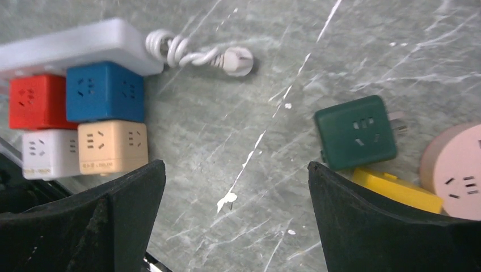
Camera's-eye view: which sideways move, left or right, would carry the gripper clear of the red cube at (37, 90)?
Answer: Right
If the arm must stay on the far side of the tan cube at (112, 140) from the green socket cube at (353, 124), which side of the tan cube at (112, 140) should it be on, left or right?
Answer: Left
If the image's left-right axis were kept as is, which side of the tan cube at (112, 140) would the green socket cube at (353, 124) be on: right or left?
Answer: Right
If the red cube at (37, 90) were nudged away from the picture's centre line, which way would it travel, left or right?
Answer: Left
